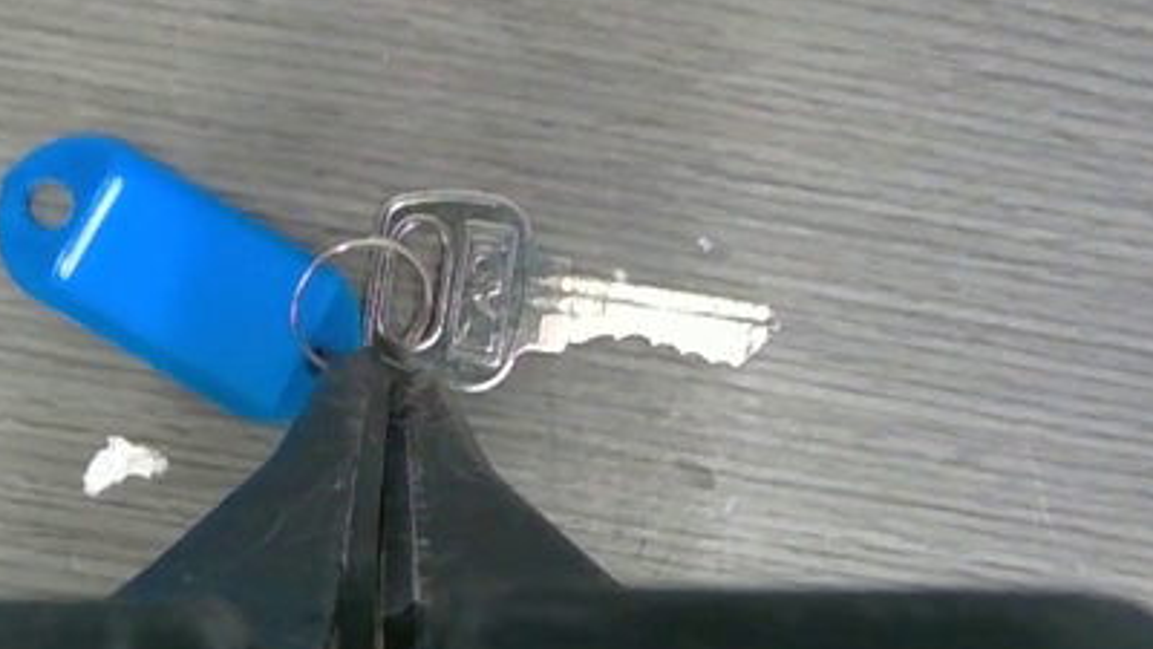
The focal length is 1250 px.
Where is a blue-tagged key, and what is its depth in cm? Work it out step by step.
Pixel: (134, 252)
Edges: (128, 350), (219, 199)
Size in the image = sqrt((219 - 128)**2 + (350 - 199)**2) = 176 px
Physical size ~ 2.2 cm
Distance from the camera = focal length * physical size / size in the image = 1250 * 2.2 / 176 = 15.6 cm
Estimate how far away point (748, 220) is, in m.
0.162
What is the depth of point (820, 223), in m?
0.163
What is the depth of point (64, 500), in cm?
15.6
